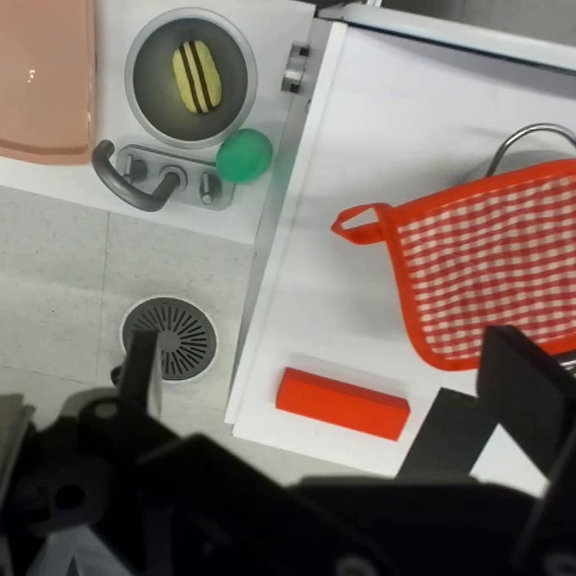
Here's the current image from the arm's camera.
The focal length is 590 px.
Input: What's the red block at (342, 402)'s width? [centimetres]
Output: 3.2 cm
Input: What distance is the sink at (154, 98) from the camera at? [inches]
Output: 29.1 in
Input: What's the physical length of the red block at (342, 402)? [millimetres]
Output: 94 mm
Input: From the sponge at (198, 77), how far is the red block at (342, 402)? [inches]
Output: 18.2 in
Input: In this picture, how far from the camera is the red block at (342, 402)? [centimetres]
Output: 42.3 cm
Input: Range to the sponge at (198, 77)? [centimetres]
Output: 71.6 cm
